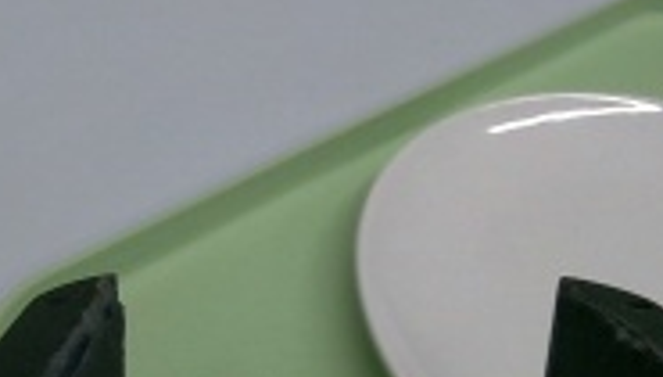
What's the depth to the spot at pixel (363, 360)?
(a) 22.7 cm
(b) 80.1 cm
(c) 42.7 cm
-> a
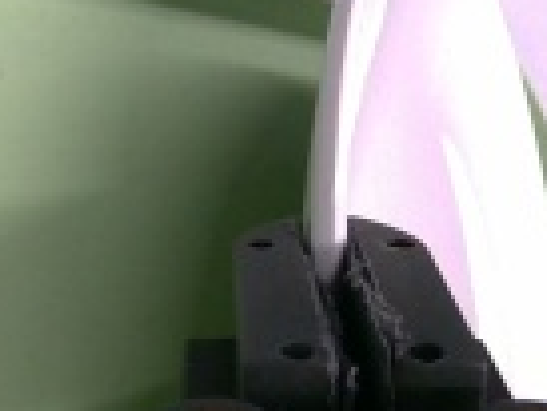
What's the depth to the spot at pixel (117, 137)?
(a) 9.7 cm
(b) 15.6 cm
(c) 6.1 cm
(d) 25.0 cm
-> b
